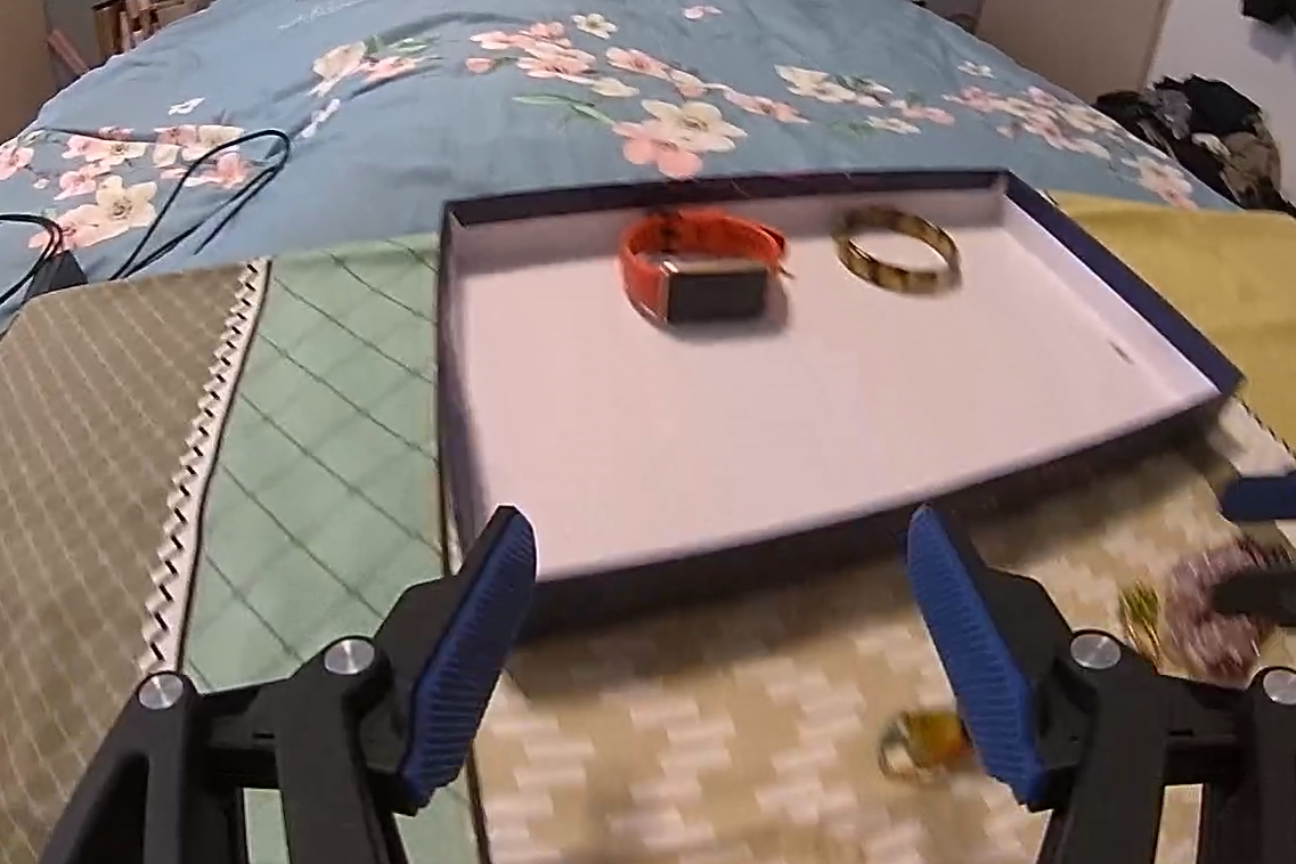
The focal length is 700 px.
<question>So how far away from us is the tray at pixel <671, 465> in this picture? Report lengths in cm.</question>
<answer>21.5 centimetres</answer>
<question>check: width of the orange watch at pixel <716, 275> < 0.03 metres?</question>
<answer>nope</answer>
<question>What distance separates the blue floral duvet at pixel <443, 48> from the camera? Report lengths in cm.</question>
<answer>64.8 centimetres</answer>
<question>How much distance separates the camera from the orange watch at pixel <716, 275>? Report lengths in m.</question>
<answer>0.260 metres</answer>
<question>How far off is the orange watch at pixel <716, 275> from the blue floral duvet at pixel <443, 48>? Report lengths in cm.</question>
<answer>55.5 centimetres</answer>
